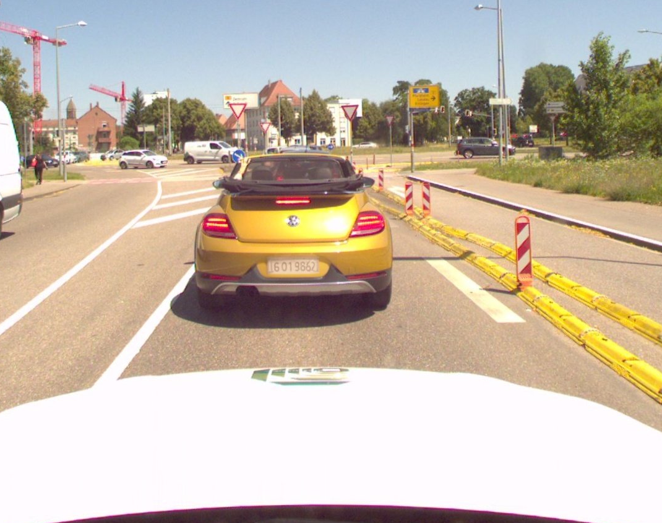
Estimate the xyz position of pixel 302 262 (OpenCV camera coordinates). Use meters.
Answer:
(-0.25, -0.01, 4.98)

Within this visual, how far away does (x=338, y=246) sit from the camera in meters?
5.04

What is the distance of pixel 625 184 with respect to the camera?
13.7 metres

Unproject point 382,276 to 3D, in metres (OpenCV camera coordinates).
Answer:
(0.42, 0.10, 5.28)

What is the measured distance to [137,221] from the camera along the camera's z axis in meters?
12.8

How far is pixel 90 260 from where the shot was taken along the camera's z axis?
8389 millimetres

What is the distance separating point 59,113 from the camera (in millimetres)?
36526

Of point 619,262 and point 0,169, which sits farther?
point 0,169

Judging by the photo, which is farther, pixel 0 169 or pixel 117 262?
pixel 0 169

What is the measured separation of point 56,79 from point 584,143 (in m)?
31.0

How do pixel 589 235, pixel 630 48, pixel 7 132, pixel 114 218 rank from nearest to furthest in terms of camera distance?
pixel 589 235 < pixel 7 132 < pixel 114 218 < pixel 630 48

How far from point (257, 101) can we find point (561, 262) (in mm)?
23995

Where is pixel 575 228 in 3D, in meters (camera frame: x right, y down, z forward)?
(4.21, -0.61, 10.77)

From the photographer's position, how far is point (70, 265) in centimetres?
800

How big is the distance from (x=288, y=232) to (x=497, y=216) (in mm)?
8471

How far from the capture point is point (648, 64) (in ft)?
233

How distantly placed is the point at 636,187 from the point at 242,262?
11.5 m

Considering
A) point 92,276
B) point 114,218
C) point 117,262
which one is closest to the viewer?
point 92,276

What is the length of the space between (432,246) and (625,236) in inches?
119

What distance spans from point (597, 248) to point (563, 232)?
1636 mm

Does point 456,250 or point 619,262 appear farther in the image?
point 456,250

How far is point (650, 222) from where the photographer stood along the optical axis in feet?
34.3

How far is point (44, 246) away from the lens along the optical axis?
9821mm
